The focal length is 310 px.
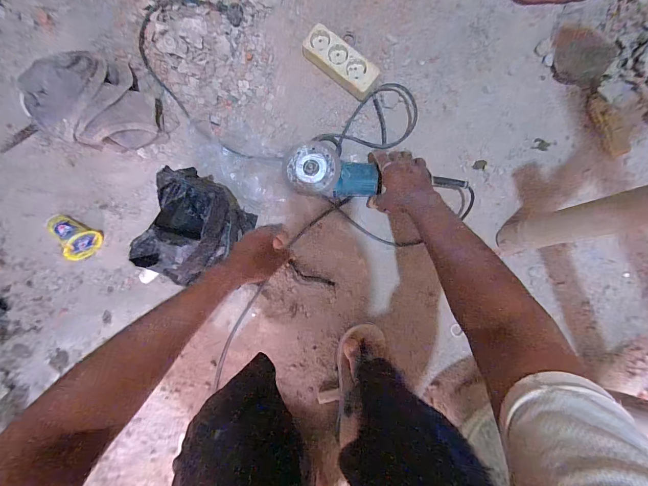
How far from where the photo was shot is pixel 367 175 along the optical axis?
0.589m

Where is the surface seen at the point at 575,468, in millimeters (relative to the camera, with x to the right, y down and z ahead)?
(147, 132, 183)

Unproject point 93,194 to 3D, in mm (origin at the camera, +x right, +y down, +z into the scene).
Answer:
(-500, -106, 682)

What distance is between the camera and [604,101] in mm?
603

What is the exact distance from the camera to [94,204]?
0.681 m

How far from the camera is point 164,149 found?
2.225 feet

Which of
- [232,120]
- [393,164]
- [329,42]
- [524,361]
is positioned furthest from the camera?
[232,120]

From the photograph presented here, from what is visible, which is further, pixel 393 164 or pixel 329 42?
pixel 329 42

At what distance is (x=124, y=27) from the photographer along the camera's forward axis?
678 mm

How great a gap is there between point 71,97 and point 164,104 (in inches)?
6.45

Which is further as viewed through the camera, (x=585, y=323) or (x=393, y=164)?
(x=585, y=323)

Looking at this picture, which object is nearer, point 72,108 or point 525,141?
point 72,108

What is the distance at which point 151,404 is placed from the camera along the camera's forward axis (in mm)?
669

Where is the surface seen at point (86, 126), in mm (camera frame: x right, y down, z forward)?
(-432, -213, 573)

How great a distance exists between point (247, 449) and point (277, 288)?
0.345 metres

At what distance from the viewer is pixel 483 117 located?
629 mm

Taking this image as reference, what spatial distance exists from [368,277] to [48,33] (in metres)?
0.866

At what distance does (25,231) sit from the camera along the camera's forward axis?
701 millimetres

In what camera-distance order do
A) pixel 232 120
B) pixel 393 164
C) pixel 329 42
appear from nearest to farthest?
pixel 393 164
pixel 329 42
pixel 232 120

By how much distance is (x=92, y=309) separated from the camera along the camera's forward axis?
0.679 m

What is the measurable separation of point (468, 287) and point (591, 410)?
0.521 feet

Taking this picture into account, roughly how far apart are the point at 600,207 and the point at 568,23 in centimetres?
41.3

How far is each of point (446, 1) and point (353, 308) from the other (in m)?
0.643
